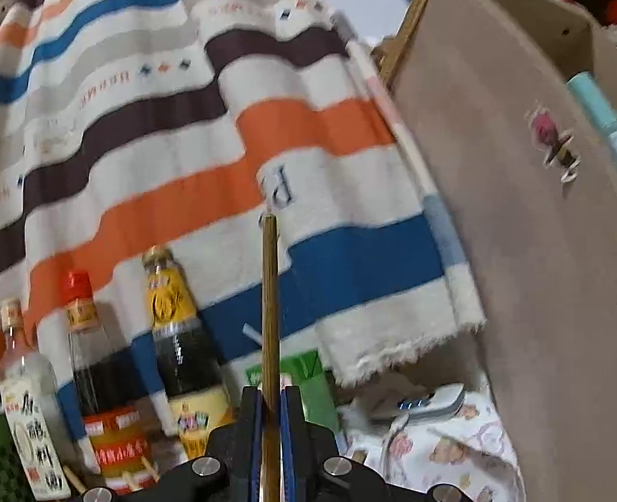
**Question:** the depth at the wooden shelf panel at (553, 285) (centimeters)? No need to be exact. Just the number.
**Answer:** 21

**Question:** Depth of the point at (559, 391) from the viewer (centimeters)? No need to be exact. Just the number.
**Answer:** 21

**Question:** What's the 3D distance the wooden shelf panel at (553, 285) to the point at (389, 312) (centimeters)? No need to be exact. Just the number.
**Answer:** 13

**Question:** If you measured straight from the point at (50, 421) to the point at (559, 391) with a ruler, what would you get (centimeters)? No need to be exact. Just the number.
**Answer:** 48

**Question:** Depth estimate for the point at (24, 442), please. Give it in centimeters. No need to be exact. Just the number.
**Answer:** 25

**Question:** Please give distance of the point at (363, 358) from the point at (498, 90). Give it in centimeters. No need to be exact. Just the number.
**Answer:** 22

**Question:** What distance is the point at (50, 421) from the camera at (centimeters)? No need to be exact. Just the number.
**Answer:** 27

